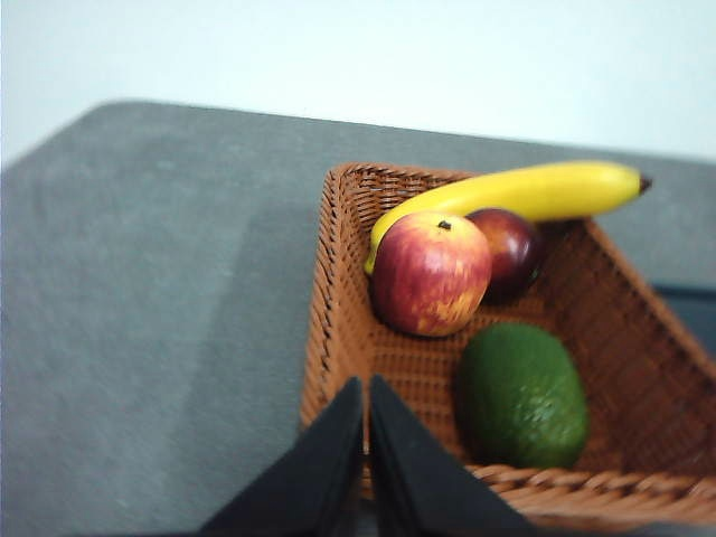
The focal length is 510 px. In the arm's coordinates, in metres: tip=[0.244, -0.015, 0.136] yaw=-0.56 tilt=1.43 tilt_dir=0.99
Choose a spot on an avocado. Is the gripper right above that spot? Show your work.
Avocado: pixel (523, 394)
Spot straight below the gripper: below the picture
Gap right in the picture ≈ 0.073 m
Gap up in the picture ≈ 0.070 m
Picture right, in the arm's axes = (cos(yaw), sin(yaw)) = (cos(-0.56), sin(-0.56)) = (0.847, -0.531)
Picture up, in the arm's axes = (-sin(yaw), cos(yaw)) = (0.531, 0.847)
Move = gap right × picture right + gap up × picture up = 0.073 × (0.847, -0.531) + 0.070 × (0.531, 0.847) = (0.099, 0.021) m
Goal = tip + move = (0.244, -0.015) + (0.099, 0.021) = (0.343, 0.006) m
Distance to move = √(0.099² + 0.021²) = 0.101 m
Lined up (within 0.02 m)? 0.101 ≥ 0.02, so no
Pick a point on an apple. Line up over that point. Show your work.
Apple: pixel (431, 274)
Spot straight below the gripper: below the picture
Gap right in the picture ≈ 0.041 m
Gap up in the picture ≈ 0.152 m
Picture right, in the arm's axes = (cos(yaw), sin(yaw)) = (cos(-0.56), sin(-0.56)) = (0.847, -0.531)
Picture up, in the arm's axes = (-sin(yaw), cos(yaw)) = (0.531, 0.847)
Move = gap right × picture right + gap up × picture up = 0.041 × (0.847, -0.531) + 0.152 × (0.531, 0.847) = (0.115, 0.107) m
Goal = tip + move = (0.244, -0.015) + (0.115, 0.107) = (0.359, 0.092) m
Distance to move = √(0.115² + 0.107²) = 0.157 m
Already lined up (within 0.02 m)? 0.157 ≥ 0.02, so no
